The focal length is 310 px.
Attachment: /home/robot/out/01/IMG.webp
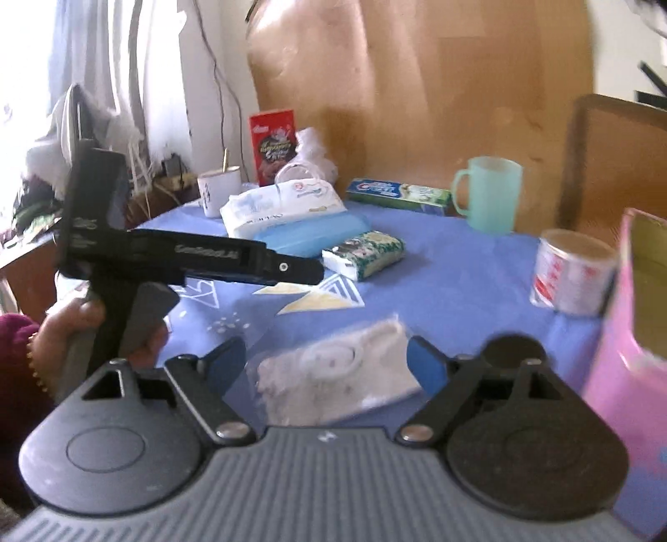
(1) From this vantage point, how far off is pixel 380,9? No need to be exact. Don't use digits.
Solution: Forty-five centimetres
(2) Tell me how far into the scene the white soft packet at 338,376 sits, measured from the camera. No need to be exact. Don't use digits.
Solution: Twenty centimetres
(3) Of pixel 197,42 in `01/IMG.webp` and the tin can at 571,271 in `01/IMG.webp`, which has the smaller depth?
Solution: The tin can at 571,271 in `01/IMG.webp`
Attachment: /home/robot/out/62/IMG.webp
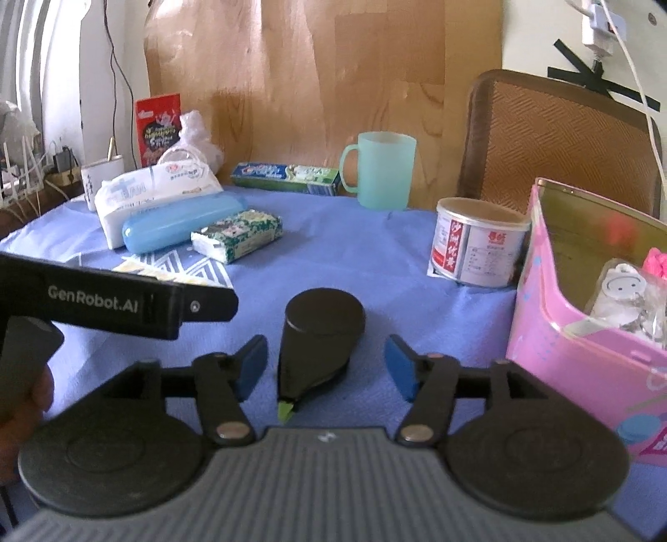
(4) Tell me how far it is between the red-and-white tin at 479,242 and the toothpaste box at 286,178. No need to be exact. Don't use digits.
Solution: Thirty-six centimetres
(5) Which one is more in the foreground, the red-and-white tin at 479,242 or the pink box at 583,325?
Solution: The pink box
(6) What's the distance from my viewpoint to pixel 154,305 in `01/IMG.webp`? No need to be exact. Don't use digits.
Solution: Eighteen centimetres
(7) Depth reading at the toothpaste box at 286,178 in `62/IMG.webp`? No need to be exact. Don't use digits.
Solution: Fifty centimetres
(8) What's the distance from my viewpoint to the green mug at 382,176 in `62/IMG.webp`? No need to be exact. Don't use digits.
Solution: Forty centimetres
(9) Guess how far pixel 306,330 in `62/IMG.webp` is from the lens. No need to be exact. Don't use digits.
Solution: Fifteen centimetres
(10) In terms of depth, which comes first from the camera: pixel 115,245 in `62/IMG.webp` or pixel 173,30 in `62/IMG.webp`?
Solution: Pixel 115,245 in `62/IMG.webp`
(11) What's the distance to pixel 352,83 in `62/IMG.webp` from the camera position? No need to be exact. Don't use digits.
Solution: Forty-five centimetres
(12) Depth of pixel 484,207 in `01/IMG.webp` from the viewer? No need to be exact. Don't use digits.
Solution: Forty-two centimetres
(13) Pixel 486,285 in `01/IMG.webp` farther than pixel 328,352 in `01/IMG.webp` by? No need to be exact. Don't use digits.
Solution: Six centimetres
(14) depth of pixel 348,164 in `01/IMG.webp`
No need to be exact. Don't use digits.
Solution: Sixty-nine centimetres
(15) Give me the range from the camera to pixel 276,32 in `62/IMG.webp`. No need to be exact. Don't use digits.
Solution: Forty-five centimetres
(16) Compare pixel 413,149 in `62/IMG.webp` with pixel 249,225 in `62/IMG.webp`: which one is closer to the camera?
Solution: Pixel 249,225 in `62/IMG.webp`
